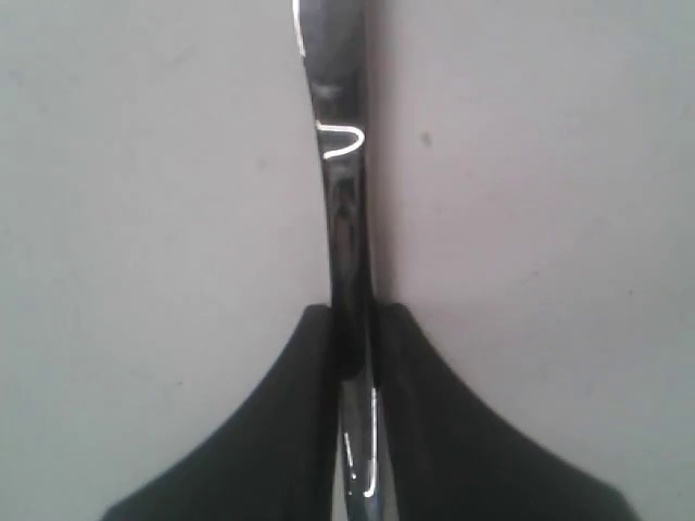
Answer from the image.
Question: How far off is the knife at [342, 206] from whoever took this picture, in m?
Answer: 0.117m

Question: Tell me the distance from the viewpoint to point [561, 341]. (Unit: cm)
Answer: 12.6cm

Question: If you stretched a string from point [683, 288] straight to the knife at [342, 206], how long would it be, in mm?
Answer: 77mm

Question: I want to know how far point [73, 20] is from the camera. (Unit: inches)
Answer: 4.3in

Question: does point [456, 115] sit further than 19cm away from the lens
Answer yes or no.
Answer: no

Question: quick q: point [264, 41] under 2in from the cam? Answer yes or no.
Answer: no

